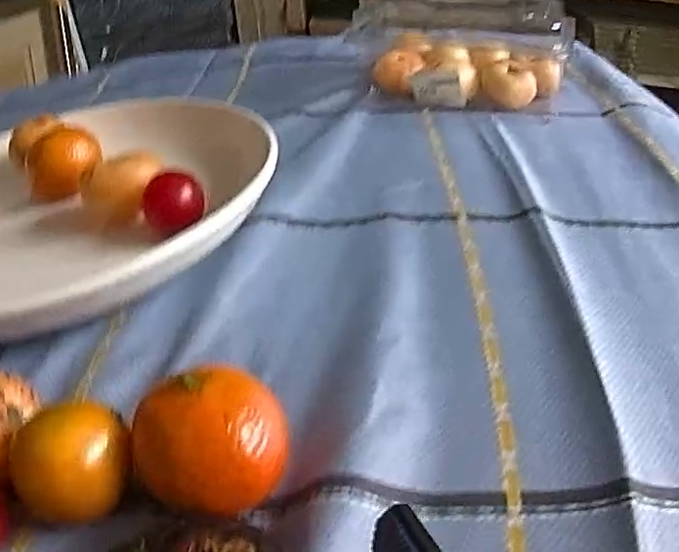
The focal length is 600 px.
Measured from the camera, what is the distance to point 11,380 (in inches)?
6.98

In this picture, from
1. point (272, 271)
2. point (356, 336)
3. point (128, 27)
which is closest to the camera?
point (356, 336)

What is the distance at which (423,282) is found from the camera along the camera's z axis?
0.846 feet

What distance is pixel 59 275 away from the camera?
0.269 meters

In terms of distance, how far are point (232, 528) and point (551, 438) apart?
0.108 m

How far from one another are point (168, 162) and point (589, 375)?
0.903ft

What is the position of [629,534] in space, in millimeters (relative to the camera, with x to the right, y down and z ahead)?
(92, 70, 153)

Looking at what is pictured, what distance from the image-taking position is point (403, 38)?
0.477 metres

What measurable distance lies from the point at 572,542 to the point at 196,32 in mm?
1396

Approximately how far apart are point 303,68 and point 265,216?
0.933ft

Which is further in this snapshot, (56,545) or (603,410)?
(603,410)

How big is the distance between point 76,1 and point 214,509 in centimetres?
144.5

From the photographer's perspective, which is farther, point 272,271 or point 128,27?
point 128,27

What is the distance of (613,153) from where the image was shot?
0.368 m

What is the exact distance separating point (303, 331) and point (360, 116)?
236mm

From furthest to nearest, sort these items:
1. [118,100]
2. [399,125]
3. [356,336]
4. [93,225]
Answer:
[118,100]
[399,125]
[93,225]
[356,336]

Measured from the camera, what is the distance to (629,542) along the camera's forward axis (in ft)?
0.496

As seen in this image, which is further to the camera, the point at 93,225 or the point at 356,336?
the point at 93,225

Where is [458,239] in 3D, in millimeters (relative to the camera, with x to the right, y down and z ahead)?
(58, -18, 285)

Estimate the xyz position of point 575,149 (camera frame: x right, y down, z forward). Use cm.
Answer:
(16.0, -8.5, 37.1)

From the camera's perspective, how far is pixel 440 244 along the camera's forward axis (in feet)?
0.922

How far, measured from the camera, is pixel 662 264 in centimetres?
26.3

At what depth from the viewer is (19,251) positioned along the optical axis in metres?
0.292
